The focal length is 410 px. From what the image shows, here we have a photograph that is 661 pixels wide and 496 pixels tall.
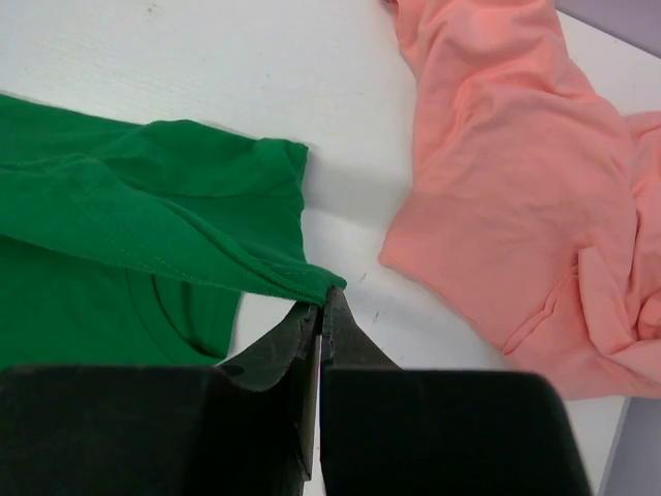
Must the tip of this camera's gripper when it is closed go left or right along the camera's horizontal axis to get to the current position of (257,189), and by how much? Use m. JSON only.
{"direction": "left", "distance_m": 0.059}

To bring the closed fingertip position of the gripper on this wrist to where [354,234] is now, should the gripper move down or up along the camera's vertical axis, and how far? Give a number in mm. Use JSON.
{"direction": "up", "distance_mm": 29}

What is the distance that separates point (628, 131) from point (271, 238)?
317 millimetres

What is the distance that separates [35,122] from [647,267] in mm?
528

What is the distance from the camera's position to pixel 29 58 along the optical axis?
0.308 m

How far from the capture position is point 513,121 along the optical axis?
341 millimetres

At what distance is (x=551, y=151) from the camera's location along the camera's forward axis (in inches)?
13.84

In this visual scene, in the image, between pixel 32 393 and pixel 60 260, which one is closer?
pixel 32 393

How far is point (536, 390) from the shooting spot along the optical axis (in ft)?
0.108

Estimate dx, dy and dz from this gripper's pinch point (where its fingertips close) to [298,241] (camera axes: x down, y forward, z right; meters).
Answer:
(-0.022, 0.182, -0.027)

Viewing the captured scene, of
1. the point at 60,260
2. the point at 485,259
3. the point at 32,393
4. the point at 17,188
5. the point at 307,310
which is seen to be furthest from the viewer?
the point at 485,259

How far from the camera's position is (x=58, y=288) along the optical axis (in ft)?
1.022

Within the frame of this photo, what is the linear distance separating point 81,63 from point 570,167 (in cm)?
41.2

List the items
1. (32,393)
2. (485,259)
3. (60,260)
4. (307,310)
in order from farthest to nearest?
(485,259)
(60,260)
(307,310)
(32,393)

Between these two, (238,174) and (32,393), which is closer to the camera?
(32,393)

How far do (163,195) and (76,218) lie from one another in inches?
2.54

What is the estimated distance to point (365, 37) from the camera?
35.2 cm

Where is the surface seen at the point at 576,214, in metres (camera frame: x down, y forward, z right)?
(-0.028, 0.360, 0.212)

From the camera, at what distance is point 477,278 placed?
36.1 centimetres

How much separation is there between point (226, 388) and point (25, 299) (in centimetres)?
35.6

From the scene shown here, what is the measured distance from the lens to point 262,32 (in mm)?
337

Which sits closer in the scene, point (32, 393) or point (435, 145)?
point (32, 393)

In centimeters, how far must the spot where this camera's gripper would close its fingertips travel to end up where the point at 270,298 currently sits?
19.9

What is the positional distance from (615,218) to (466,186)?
0.136 meters

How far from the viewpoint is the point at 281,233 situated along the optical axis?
1.066 ft

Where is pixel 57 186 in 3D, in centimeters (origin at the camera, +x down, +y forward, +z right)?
(-4.0, 27.0, -18.9)

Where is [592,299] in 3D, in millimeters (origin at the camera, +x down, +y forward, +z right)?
(47, 358, 226)
